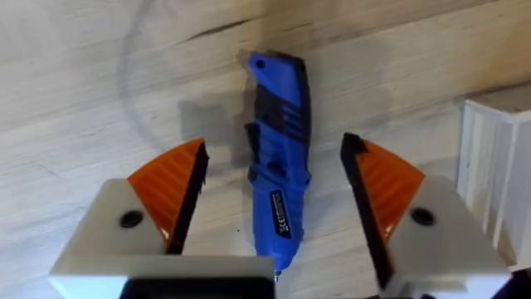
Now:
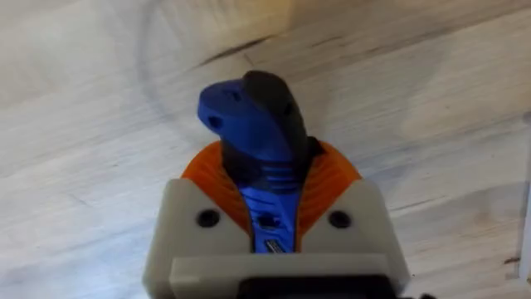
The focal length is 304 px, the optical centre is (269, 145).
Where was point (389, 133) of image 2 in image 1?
[348, 110]
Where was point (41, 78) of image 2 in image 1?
[22, 41]
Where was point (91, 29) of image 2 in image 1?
out of view
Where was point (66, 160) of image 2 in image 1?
[41, 128]
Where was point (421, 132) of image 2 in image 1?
[374, 111]
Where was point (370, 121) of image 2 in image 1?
[333, 99]
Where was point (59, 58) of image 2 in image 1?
[44, 23]
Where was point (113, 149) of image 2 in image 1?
[92, 118]
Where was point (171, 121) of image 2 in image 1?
[153, 92]
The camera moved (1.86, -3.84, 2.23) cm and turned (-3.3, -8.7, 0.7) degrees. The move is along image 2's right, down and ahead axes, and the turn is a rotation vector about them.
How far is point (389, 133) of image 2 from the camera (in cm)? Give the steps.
In image 1: (348, 110)
Lens distortion: small
Without the rotation = (348, 110) rotated by (3.3, 8.7, -0.7) degrees = (400, 88)
Parallax in y = 88 - 133 = -45 px
Pixels from centre = 88 - 145 = -57 px
Depth = (focal length * move down - pixels from centre * move ahead) / parallax = (304 * (-3.84) - (-57) * 2.23) / (-45) = (-1167.36 - (-127.11)) / (-45) = -1040.25 / (-45) = 23.1 cm
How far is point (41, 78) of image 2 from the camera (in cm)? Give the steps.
In image 1: (22, 41)
Lens distortion: small
Without the rotation = (22, 41) rotated by (3.3, 8.7, -0.7) degrees = (86, 35)
Parallax in x = 86 - 41 = 45 px
Pixels from centre = 86 - 269 = -183 px
Depth = (focal length * move right - pixels from centre * move ahead) / parallax = (304 * 1.86 - (-183) * 2.23) / 45 = (565.44 - (-408.09)) / 45 = 973.53 / 45 = 21.6 cm
